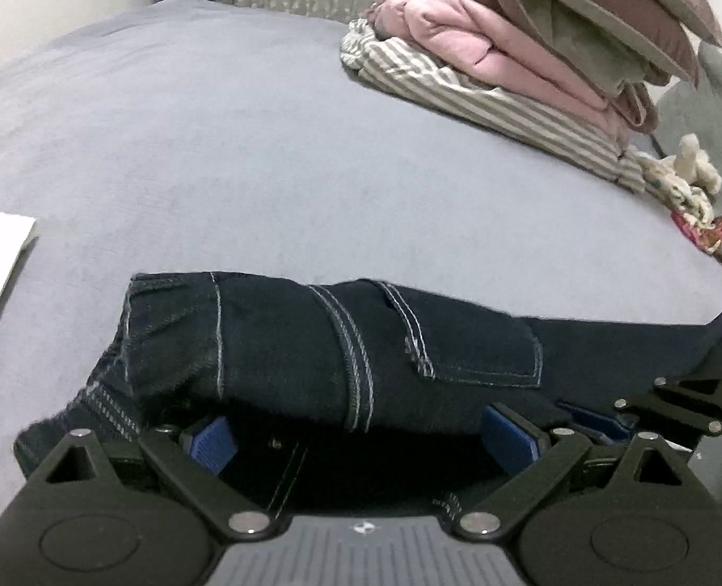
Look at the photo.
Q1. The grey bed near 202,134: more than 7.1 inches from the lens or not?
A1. Yes.

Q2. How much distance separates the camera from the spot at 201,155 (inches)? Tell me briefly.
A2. I'd say 13.8 inches.

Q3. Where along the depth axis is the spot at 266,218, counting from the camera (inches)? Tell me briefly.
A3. The camera is 12.1 inches from the spot at 266,218.

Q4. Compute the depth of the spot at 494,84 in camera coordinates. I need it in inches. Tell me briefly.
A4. Its depth is about 23.5 inches.

